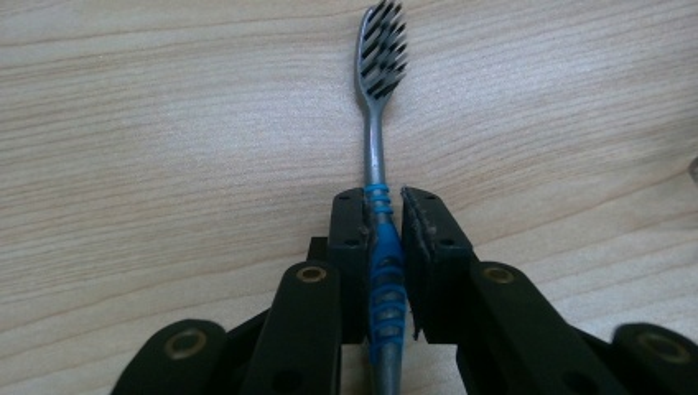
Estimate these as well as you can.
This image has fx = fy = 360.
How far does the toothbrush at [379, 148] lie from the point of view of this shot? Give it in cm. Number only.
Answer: 11.3
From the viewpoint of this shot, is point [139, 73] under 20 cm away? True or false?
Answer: True.
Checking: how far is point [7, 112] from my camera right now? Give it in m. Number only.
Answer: 0.119
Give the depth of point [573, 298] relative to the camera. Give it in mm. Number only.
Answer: 110
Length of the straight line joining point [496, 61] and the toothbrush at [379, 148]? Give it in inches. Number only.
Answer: 2.0
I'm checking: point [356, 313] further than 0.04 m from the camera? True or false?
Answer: True.
